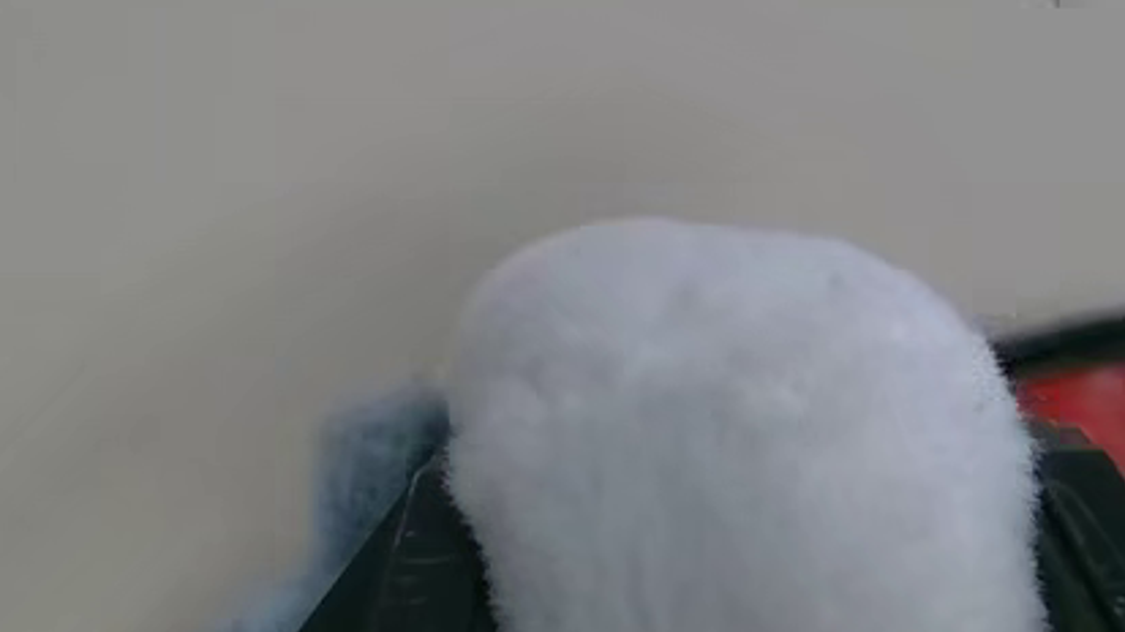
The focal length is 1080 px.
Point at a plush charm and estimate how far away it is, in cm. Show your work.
Location: (742, 478)
Opposite edges: (500, 622), (1033, 559)
Size in the image = sqrt((1033 - 500)^2 + (622 - 559)^2) = 537 px
True size: about 3.5 cm
Depth = focal length * true size / size in the image = 1080 * 3.5 / 537 = 7.0 cm
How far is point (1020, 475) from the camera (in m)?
0.073
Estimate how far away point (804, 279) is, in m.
0.077
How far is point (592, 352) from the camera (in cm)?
7.3
